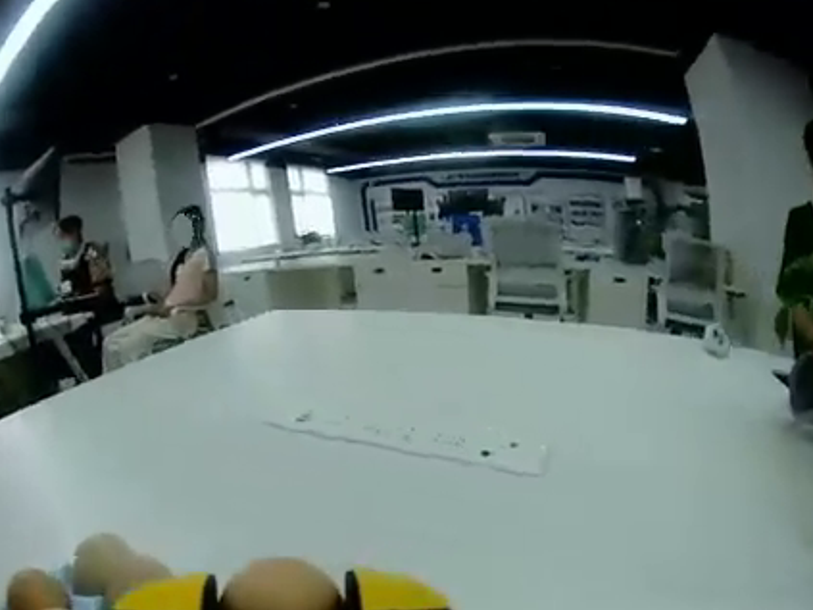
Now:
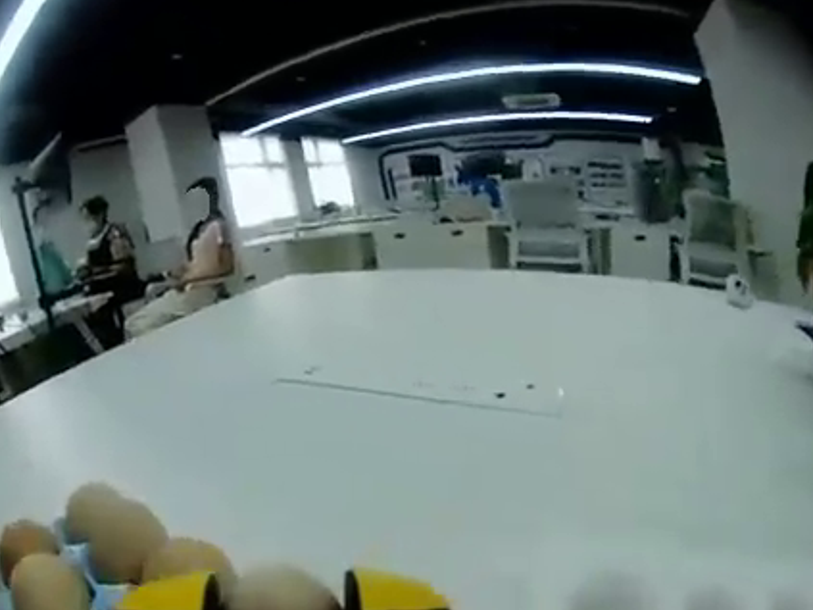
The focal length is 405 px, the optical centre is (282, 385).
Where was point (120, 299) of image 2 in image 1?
[99, 320]
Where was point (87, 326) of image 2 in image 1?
[66, 343]
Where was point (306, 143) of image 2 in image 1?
[291, 171]
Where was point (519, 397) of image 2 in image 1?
[503, 455]
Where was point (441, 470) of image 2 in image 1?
[428, 526]
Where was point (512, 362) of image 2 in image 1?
[494, 417]
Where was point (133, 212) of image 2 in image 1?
[117, 231]
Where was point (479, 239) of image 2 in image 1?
[459, 277]
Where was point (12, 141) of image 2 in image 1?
[5, 148]
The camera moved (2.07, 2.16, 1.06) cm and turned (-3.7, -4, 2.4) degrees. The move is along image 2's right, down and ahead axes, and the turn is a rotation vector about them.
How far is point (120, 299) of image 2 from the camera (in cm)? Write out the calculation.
Same point in image 1: (99, 320)
Lens distortion: too large to triangulate
Estimated depth ≈ 230.4 cm
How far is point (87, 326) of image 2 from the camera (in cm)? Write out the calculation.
Same point in image 1: (66, 343)
Lens distortion: too large to triangulate
Estimated depth ≈ 206.2 cm
